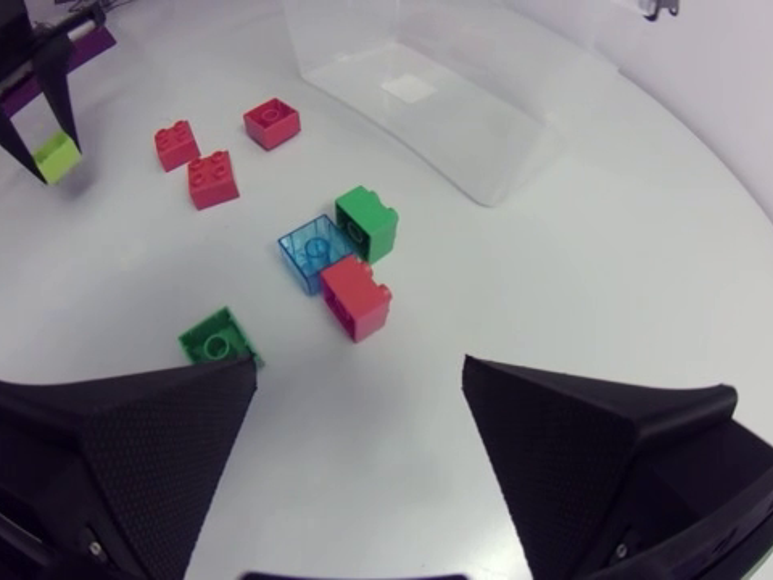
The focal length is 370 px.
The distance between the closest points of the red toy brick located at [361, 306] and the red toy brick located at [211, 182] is 9.8 cm.
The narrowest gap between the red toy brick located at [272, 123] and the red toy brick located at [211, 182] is 2.7 cm.
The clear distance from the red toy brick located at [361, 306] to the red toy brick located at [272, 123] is 12.5 cm.
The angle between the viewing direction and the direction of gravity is 27°.
